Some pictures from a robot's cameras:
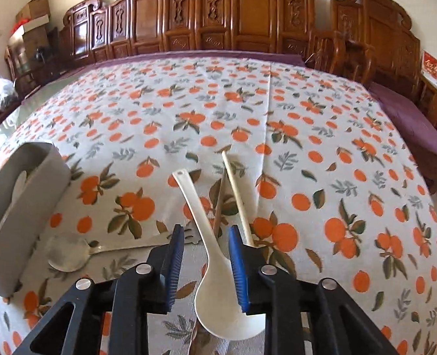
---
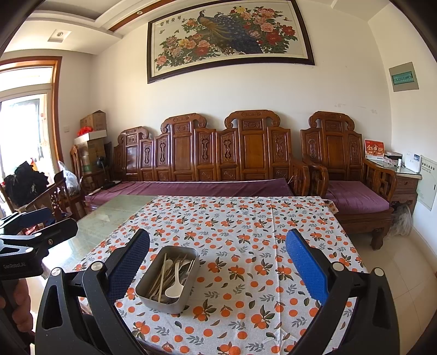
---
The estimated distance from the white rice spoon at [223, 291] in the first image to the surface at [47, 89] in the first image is 1033 millimeters.
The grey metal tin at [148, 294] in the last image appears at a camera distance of 357 millimeters.
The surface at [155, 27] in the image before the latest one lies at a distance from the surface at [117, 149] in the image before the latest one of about 1261 millimeters.
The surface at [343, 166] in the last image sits 1275 millimeters from the camera.
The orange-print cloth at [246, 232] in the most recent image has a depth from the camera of 623 millimeters.
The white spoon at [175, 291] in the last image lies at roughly 356 millimeters from the camera.
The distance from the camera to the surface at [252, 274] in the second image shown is 420 millimeters.
